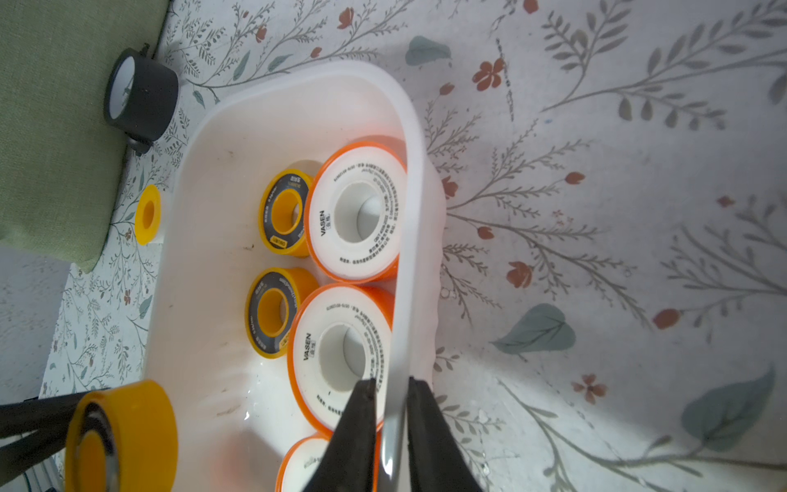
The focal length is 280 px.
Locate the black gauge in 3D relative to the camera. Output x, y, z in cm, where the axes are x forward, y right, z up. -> 30.5, -27.6, 14.7
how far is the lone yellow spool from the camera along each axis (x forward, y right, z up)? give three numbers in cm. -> 28.4, -25.1, 2.4
